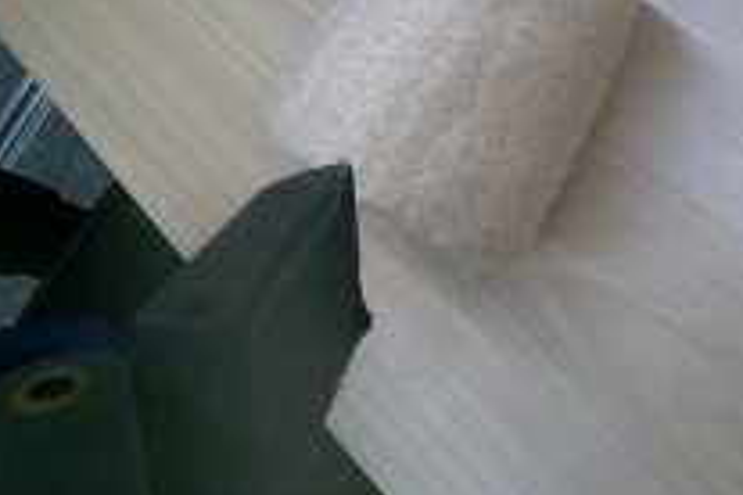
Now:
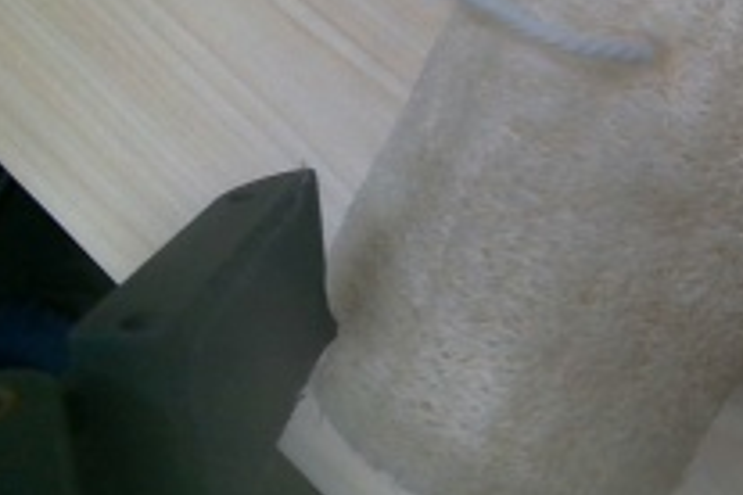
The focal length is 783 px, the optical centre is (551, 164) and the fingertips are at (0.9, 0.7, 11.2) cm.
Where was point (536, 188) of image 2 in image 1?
out of view
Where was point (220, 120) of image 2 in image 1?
[246, 89]
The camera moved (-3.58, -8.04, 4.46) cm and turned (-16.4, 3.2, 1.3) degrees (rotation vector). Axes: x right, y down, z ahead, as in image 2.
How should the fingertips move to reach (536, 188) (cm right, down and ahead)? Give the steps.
In image 1: out of view, so can't triangulate
Depth by eye ≈ 9.4 cm
Right of the camera = (x - centre x) · depth / focal length = (536 - 551) · 9.4 / 783 = -0.2 cm
Down from the camera = (y - centre y) · depth / focal length = (188 - 164) · 9.4 / 783 = 0.3 cm
From the fingertips = (right, down, depth) - fingertips = (-0.2, 0.3, 9.4) - (0.9, 0.7, 11.2) = (-1.1, -0.4, -1.8) cm
Would the fingertips close on that exact spot? yes
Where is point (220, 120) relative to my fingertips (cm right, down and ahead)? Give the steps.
In image 1: (246, 89)
Lens distortion: small
Without the rotation = (246, 89) rotated by (16.4, -3.2, -1.3) degrees = (165, -147)
Disparity in y = -147 - 120 = -267 px
Pixels from centre = -147 - 164 = -311 px
Depth = (focal length · move down - pixels from centre · move ahead) / disparity = (783 · (-8.04) - (-311) · 4.46) / (-267) = (-6295.32 - (-1387.06)) / (-267) = -4908.26 / (-267) = 18.4 cm
Right of the camera = (x - centre x) · depth / focal length = (220 - 551) · 18.4 / 783 = -7.8 cm
Down from the camera = (y - centre y) · depth / focal length = (120 - 164) · 18.4 / 783 = -1.0 cm
From the fingertips = (right, down, depth) - fingertips = (-7.8, -1.0, 18.4) - (0.9, 0.7, 11.2) = (-8.7, -1.7, 7.2) cm
Would the fingertips close on that exact spot? no
